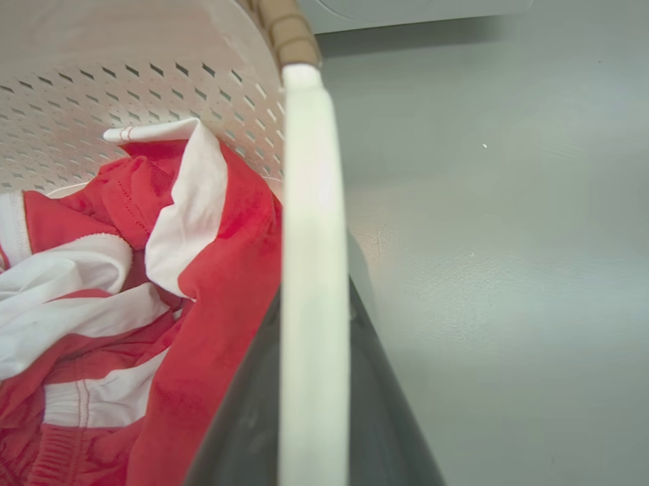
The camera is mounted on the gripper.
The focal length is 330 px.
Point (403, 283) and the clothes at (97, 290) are 16.3 cm apart.
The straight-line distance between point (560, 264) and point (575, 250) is 1.1 cm.
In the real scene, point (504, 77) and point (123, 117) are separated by 23.1 cm, point to point.
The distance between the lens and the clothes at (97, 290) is 16.0 cm.
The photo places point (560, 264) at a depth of 17.7 cm.
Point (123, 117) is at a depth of 20.2 cm.
